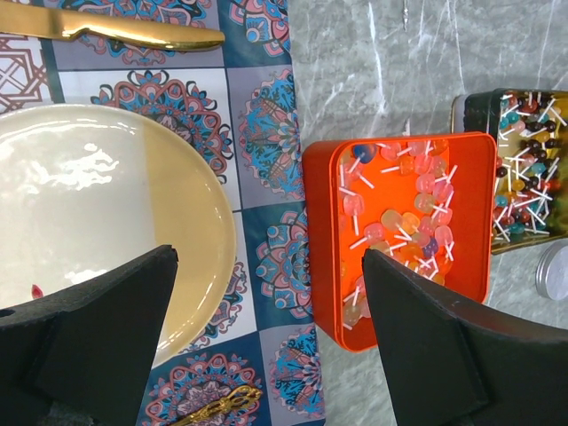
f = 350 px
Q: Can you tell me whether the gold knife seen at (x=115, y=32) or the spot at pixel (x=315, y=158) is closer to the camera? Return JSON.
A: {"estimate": "gold knife seen at (x=115, y=32)"}
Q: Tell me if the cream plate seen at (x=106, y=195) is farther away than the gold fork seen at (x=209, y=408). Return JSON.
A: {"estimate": false}
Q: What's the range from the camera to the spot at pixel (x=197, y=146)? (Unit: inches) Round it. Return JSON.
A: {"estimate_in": 11}
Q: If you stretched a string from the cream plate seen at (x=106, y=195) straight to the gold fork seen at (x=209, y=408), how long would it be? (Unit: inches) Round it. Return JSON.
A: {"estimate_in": 8}
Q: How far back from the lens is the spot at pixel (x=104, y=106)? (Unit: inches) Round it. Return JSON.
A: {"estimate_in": 10}
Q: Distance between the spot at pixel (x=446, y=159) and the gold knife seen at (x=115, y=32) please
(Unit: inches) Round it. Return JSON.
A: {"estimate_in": 13}
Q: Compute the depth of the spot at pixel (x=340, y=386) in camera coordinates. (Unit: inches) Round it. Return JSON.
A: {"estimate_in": 15}
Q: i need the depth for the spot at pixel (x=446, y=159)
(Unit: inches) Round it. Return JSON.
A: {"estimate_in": 15}
